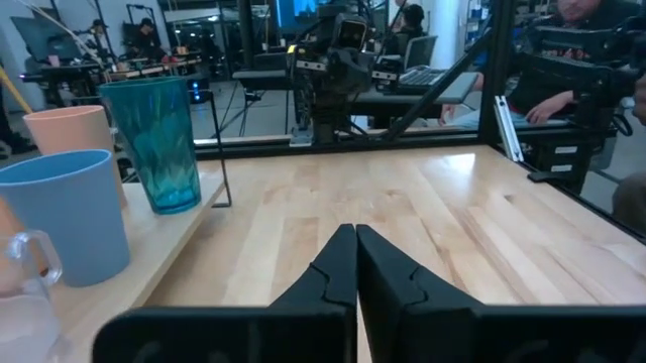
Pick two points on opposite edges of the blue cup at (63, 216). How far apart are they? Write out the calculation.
Actual size ~ 12.1 cm
Edge pixels: (52, 154), (76, 286)
Size in pixels = sqrt((76 - 52)**2 + (286 - 154)**2) = 134 px
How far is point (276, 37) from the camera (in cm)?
112.1
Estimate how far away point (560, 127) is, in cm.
72.7
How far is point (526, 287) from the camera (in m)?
0.32
